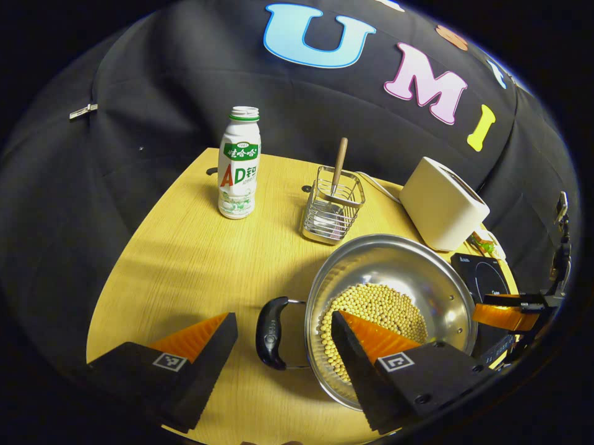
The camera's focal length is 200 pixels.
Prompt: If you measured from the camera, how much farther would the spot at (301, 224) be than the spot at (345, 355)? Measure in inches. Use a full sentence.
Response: Compared with the spot at (345, 355), the spot at (301, 224) is farther from the lens by 9.4 inches.

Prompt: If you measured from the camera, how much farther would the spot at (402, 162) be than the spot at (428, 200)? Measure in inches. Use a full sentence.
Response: Compared with the spot at (428, 200), the spot at (402, 162) is farther from the lens by 10.0 inches.

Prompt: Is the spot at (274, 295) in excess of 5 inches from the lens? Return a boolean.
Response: true

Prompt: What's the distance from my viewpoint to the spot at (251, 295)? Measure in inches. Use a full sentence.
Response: The camera is separated from the spot at (251, 295) by 8.7 inches.

